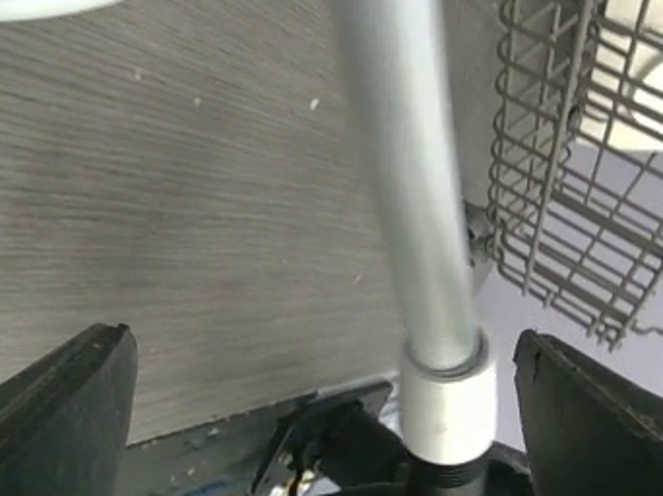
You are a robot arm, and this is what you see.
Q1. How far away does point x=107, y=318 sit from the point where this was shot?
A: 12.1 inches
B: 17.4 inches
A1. A

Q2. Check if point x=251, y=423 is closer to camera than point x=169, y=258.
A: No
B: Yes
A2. A

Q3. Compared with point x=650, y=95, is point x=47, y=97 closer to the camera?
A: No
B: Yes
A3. B

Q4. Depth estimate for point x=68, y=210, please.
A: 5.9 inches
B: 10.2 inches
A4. B

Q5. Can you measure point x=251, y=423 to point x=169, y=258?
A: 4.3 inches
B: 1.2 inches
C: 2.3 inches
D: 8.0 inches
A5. D

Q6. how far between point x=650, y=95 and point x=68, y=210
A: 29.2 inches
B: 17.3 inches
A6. B

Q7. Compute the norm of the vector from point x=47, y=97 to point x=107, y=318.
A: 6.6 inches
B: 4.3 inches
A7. B

